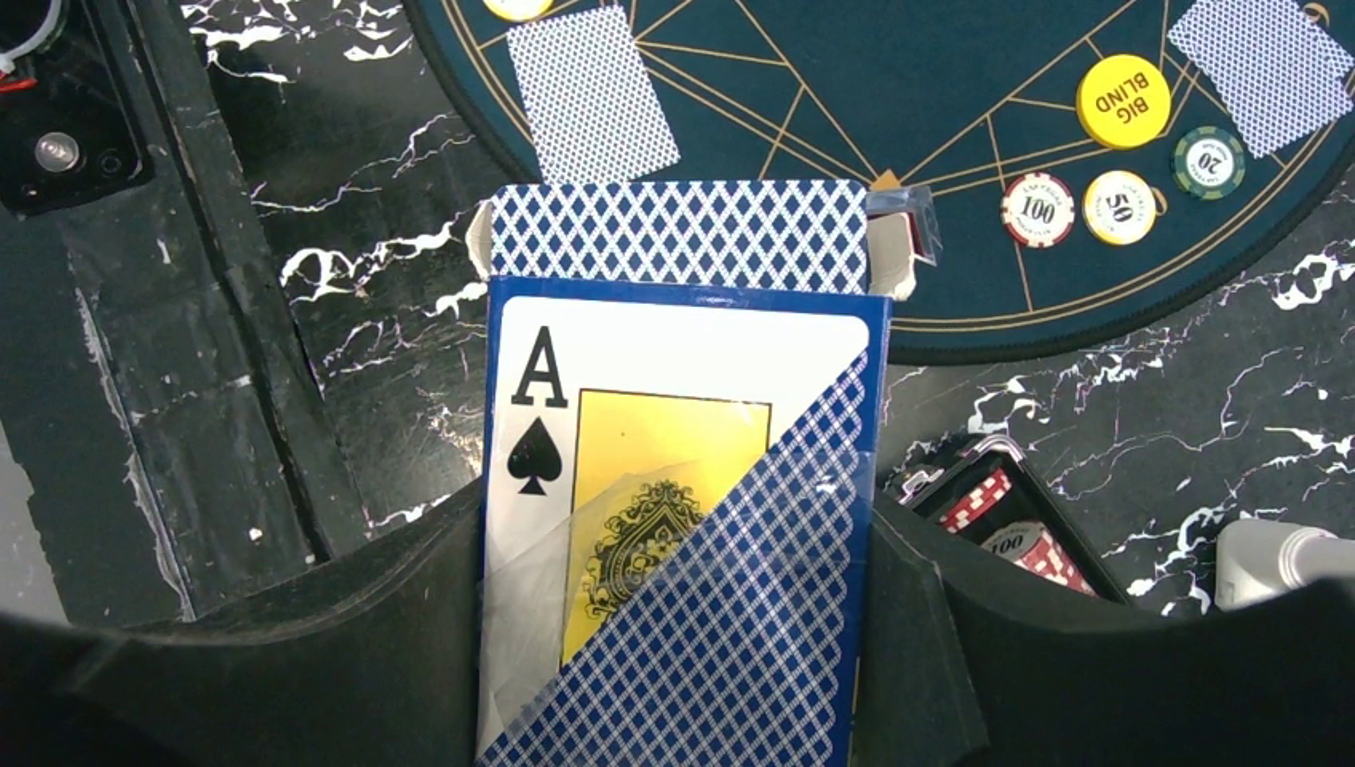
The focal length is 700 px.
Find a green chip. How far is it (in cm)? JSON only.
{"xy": [1207, 160], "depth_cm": 37.4}
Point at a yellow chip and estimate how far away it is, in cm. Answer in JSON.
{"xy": [1122, 91], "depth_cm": 37.1}
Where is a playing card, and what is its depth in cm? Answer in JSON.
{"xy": [665, 376], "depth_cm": 11.1}
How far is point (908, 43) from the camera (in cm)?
36.9
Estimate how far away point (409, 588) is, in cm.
8.6
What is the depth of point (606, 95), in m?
0.36
